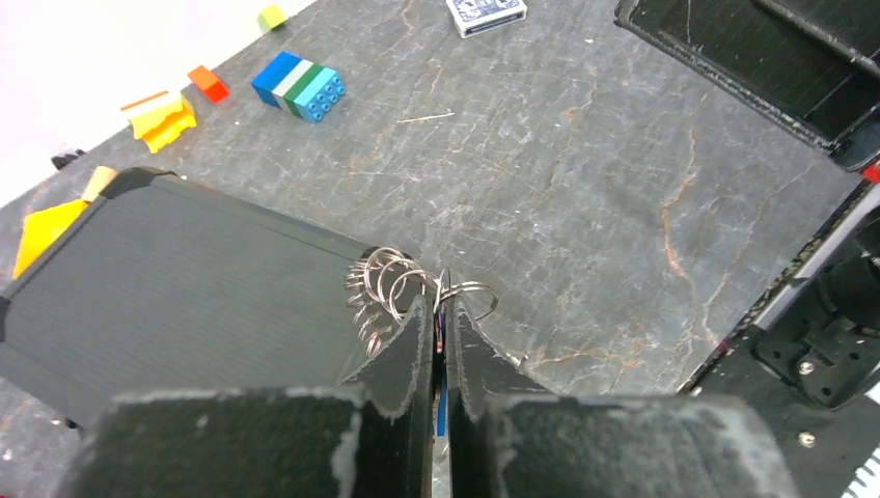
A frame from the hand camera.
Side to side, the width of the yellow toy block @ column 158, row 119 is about 0.075 m.
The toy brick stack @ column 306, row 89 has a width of 0.071 m.
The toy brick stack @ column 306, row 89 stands 0.032 m high.
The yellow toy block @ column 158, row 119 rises 0.034 m from the table.
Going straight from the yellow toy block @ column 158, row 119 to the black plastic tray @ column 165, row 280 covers 0.308 m.
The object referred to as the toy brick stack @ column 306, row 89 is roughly 0.106 m long.
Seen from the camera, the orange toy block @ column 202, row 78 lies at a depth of 0.595 m.
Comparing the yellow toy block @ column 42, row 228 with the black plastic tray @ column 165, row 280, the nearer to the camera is the black plastic tray.
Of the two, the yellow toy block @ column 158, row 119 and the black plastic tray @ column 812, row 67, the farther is the yellow toy block.
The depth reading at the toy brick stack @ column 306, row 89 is 0.547 m.
